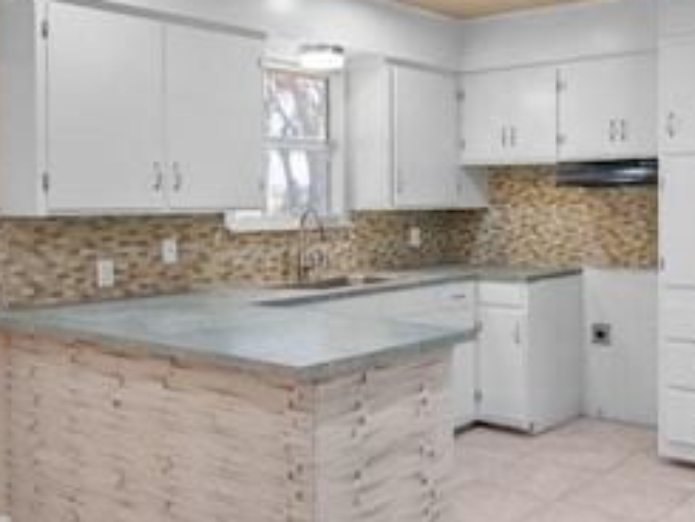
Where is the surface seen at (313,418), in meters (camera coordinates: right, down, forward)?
(-0.08, 0.43, 2.49)

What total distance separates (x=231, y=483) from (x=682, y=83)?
2.75 meters

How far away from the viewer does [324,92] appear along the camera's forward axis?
5058 millimetres

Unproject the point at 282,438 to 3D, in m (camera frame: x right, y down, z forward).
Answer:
(-0.17, 0.50, 2.58)

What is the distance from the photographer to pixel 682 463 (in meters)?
4.17

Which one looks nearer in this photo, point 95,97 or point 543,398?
point 95,97

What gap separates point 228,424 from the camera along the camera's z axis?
2.73 meters

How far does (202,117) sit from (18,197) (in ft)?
2.68

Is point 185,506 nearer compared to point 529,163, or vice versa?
point 185,506

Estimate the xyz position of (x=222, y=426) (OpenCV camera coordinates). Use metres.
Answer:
(-0.36, 0.49, 2.75)

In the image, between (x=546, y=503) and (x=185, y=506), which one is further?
(x=546, y=503)

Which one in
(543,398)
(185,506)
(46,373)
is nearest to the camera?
(185,506)

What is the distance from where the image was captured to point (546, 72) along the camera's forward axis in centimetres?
485

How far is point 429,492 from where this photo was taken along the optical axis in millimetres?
2875

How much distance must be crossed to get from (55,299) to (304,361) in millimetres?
1756

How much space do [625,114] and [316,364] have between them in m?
2.89

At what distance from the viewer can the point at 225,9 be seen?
3883 millimetres

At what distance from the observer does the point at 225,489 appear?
2.77 metres

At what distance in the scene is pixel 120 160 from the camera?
3.62m

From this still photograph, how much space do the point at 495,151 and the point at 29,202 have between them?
2702mm

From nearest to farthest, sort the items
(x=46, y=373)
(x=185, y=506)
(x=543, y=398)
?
(x=185, y=506)
(x=46, y=373)
(x=543, y=398)

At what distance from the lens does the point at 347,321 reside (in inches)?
124

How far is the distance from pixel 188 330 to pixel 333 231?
2.10m
